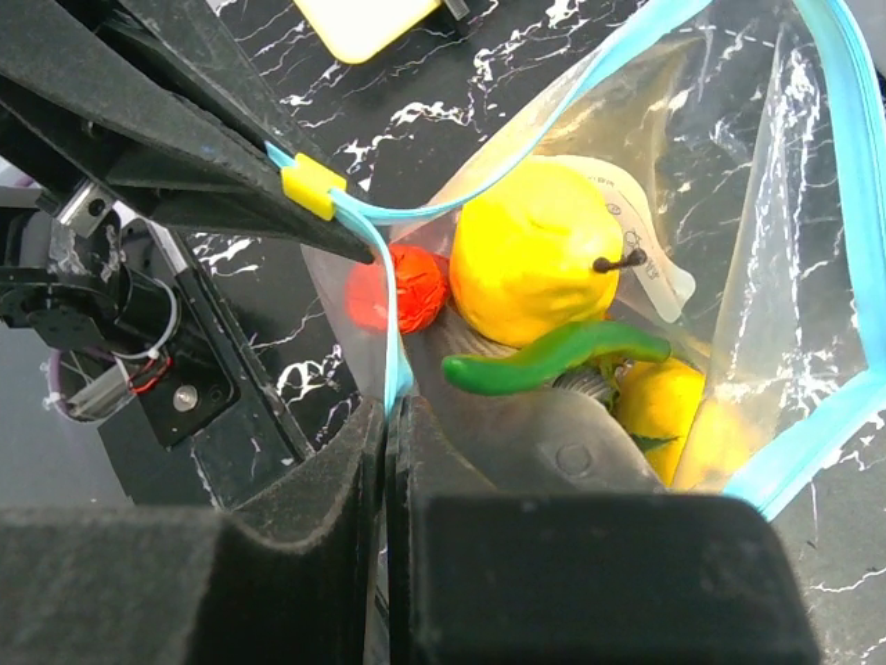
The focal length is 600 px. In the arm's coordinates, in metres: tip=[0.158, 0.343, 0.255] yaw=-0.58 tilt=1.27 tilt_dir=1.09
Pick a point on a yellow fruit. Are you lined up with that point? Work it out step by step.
Yellow fruit: at (537, 227)
Going straight down, the gripper lands at: (519, 504)
Gap right in the picture ~ 0.037 m
Gap up in the picture ~ 0.072 m
Picture right, in the arm's axes = (cos(yaw), sin(yaw)) = (cos(-0.58), sin(-0.58)) = (0.836, -0.548)
Picture up, in the arm's axes = (-sin(yaw), cos(yaw)) = (0.548, 0.836)
Move = gap right * picture right + gap up * picture up = 0.037 * (0.836, -0.548) + 0.072 * (0.548, 0.836) = (0.070, 0.040) m
New position = tip + move = (0.158, 0.343) + (0.070, 0.040) = (0.228, 0.383) m
Length of the move = sqrt(0.070**2 + 0.040**2) = 0.081 m
Lined up (within 0.02 m)? 0.081 >= 0.02, so no
